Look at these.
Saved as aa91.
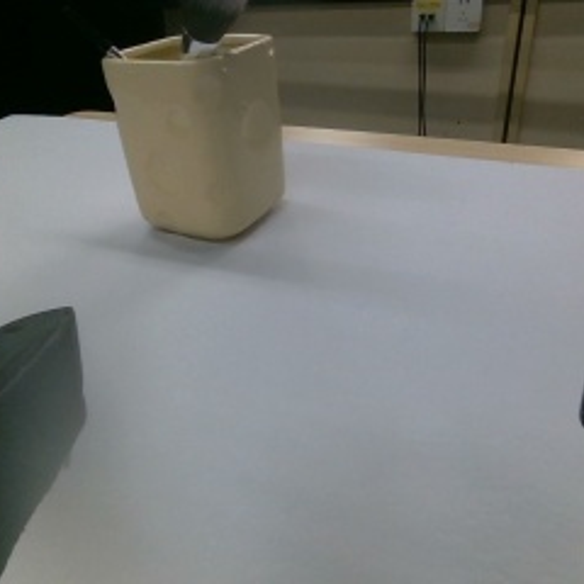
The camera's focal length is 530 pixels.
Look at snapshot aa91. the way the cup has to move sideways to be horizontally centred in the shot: right.
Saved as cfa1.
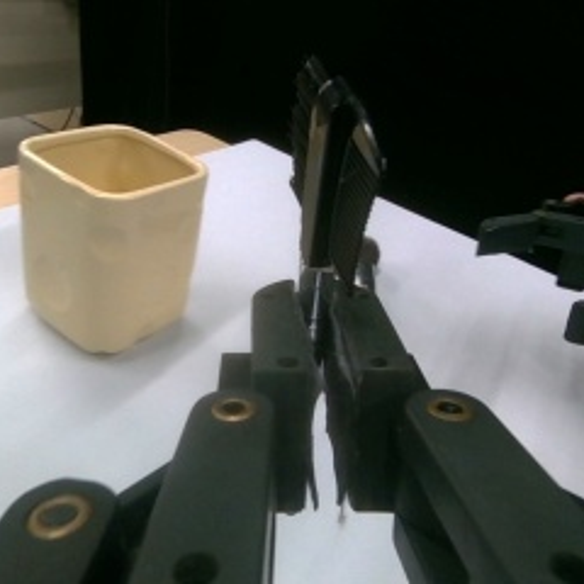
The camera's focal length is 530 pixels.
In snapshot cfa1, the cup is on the left.
